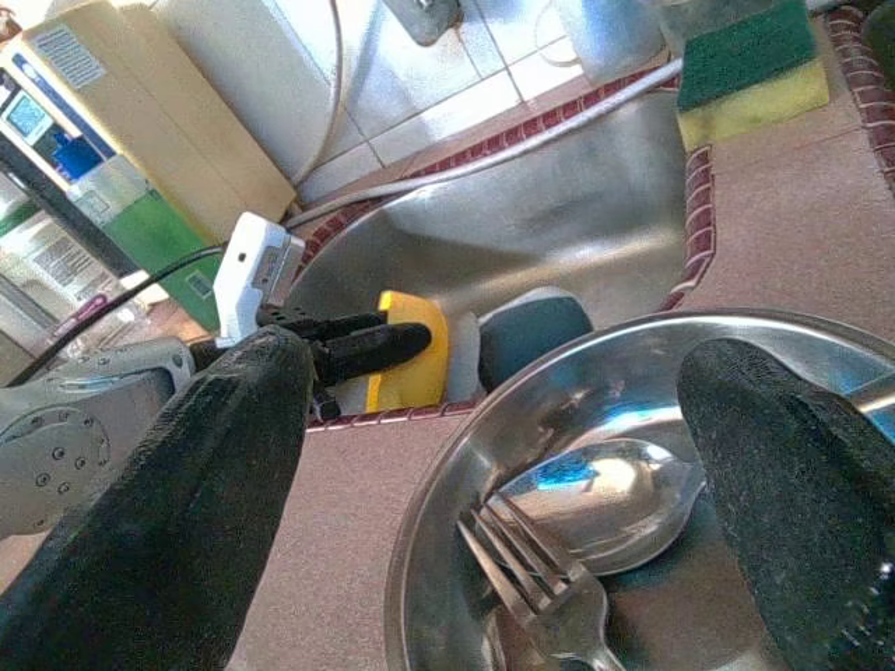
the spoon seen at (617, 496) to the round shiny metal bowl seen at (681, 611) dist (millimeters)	31
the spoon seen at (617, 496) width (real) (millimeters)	38
